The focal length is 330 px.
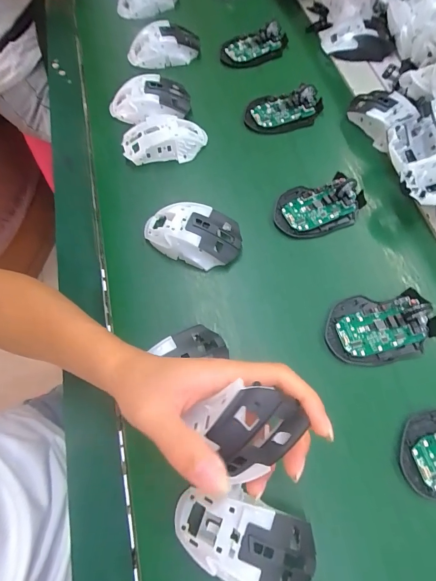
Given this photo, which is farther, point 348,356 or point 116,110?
point 116,110

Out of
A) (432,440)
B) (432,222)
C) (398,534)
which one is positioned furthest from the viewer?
(432,222)

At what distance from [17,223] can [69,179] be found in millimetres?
773

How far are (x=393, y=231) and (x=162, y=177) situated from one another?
325mm

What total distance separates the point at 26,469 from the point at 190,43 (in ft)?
2.120

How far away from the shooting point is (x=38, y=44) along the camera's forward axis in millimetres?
653

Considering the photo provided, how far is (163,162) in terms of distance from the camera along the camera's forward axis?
1.501ft

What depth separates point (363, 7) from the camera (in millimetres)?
575

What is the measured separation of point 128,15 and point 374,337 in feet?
2.273

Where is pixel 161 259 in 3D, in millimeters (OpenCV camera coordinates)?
(-70, -38, 410)

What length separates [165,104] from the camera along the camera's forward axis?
1.538 feet

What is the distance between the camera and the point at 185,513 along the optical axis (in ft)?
0.938

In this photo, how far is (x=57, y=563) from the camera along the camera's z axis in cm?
35.2

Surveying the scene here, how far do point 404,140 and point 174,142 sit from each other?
299mm

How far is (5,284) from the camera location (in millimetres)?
331

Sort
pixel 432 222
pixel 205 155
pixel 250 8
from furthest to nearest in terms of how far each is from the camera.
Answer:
pixel 250 8 > pixel 205 155 > pixel 432 222

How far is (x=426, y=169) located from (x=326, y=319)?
21.9 cm

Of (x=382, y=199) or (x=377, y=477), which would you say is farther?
(x=382, y=199)

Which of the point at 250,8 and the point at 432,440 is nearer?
the point at 432,440

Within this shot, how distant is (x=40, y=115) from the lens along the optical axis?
0.750 meters

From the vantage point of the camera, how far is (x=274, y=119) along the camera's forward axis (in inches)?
18.88

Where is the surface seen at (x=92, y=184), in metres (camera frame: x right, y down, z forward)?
(-0.170, -0.145, 0.453)

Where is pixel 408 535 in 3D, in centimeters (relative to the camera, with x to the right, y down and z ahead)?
(19.5, 25.0, 34.0)
